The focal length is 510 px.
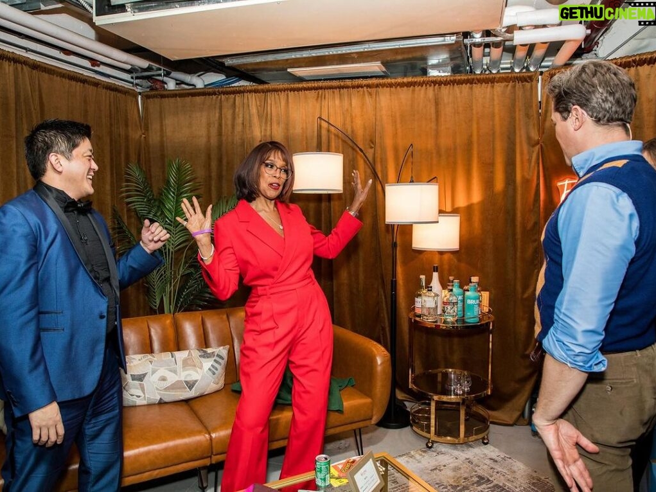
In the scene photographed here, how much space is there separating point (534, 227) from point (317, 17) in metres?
2.01

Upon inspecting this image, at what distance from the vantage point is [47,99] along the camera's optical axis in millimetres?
3271

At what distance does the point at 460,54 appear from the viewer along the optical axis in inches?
134

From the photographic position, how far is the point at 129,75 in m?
4.04

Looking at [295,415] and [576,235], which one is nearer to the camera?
[576,235]

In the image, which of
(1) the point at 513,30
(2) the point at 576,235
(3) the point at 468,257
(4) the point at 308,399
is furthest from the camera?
(3) the point at 468,257

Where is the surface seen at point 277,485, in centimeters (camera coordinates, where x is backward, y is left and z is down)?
(-184, 18, 86)

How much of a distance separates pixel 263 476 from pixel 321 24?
223cm

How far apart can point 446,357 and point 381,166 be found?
147 cm

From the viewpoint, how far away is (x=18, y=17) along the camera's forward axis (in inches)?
112

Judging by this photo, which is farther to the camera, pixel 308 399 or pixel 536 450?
pixel 536 450

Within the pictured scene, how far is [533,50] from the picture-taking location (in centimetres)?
333

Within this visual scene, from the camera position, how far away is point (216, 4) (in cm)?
234

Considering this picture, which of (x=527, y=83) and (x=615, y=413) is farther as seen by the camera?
(x=527, y=83)

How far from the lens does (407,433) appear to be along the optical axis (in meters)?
3.31

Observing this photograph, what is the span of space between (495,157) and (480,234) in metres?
0.54

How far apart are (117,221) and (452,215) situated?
2.31 metres

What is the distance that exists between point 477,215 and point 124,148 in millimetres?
2680

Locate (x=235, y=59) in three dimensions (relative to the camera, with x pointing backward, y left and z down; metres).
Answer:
(-3.53, 0.64, -1.28)

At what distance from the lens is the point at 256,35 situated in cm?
276

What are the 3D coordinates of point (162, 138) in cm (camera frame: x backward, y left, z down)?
(-408, 132, -86)

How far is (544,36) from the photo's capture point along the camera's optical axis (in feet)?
9.22

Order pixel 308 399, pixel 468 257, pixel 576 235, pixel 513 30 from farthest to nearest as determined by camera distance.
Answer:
pixel 468 257
pixel 513 30
pixel 308 399
pixel 576 235
